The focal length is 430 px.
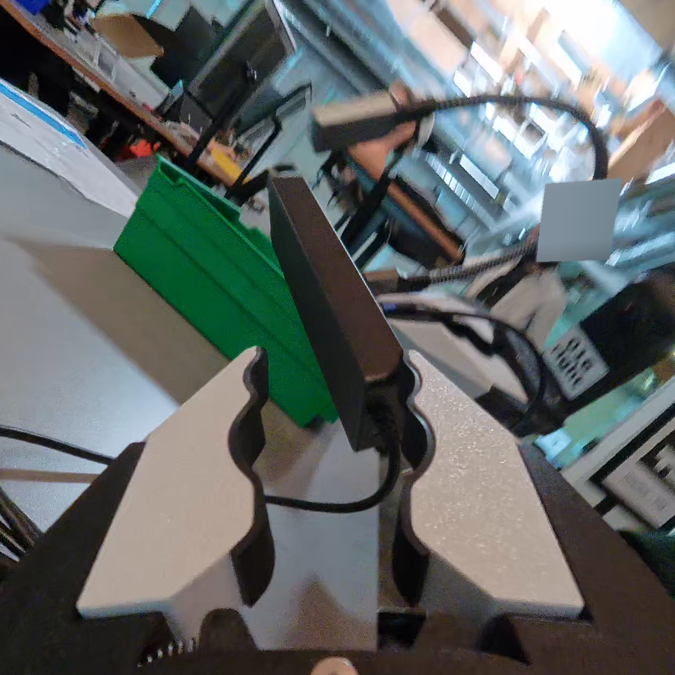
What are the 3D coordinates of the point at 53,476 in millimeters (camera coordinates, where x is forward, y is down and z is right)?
(180, 61, -122)

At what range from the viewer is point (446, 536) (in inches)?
2.69

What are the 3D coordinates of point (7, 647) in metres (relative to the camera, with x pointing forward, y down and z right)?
(0.052, 0.041, -0.044)

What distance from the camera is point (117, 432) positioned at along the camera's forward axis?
23.1 cm

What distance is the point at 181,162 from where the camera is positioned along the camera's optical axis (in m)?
3.95

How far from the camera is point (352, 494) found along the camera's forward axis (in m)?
0.39

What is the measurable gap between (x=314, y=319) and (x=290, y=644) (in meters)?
0.16

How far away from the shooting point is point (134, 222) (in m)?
0.44

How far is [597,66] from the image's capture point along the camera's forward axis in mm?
2761

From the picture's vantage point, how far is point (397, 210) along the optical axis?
1.86 m

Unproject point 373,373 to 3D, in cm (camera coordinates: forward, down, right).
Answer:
(15.1, 1.4, 1.3)

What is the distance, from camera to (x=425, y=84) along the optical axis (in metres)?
5.12

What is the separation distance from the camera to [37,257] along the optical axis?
326 millimetres
